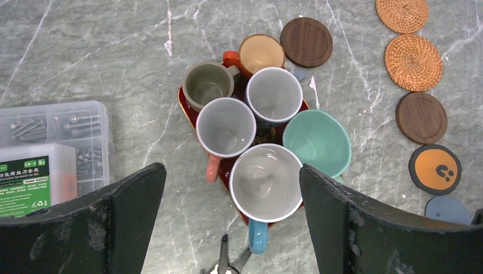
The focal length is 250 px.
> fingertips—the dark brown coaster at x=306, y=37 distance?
33.8 centimetres
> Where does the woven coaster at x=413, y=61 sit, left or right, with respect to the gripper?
right
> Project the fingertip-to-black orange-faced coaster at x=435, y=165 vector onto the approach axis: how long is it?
14.0 centimetres
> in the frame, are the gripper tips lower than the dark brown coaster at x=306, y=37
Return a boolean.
true
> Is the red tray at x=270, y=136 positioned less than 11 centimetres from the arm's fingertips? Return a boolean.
false
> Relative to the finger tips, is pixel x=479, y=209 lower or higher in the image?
lower
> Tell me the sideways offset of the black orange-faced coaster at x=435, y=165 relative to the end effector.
32.3 centimetres right
